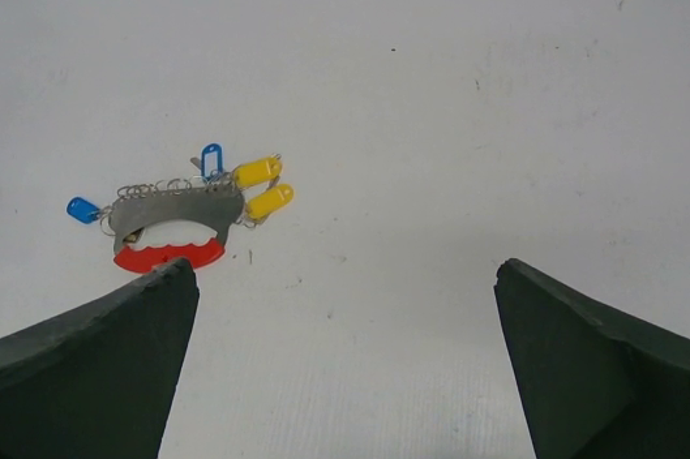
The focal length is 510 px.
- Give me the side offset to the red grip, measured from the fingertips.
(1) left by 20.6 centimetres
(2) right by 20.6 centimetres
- (1) left by 20.6 centimetres
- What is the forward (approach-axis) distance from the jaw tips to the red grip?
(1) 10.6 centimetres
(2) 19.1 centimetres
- (2) 19.1 centimetres
